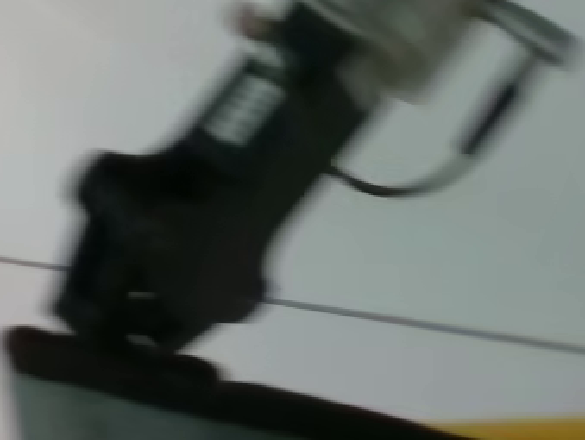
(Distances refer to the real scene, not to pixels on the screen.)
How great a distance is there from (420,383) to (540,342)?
0.253ft

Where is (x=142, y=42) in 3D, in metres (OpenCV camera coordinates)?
(-0.127, -0.152, 0.918)

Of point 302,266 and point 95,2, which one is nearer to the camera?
point 302,266

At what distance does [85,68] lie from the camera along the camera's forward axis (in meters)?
0.92

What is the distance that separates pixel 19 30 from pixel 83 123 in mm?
163

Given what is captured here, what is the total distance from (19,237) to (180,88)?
17.5cm

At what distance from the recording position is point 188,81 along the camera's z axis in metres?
0.87

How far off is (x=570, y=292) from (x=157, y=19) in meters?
0.47

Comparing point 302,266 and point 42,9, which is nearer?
point 302,266

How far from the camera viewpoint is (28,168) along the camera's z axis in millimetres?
850

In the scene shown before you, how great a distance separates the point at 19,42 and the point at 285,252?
384 millimetres

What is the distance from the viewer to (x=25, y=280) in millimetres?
767

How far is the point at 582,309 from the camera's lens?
0.63m

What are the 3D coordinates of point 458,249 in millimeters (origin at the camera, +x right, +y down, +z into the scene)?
(109, 19, 684)

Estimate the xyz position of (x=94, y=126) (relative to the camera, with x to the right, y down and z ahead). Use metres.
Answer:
(-0.158, -0.075, 0.863)

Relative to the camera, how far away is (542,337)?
2.048 ft

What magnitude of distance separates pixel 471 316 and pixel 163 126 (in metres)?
0.32

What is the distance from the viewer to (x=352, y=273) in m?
0.70

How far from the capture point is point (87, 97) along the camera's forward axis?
891 mm

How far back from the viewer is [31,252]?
2.576 feet
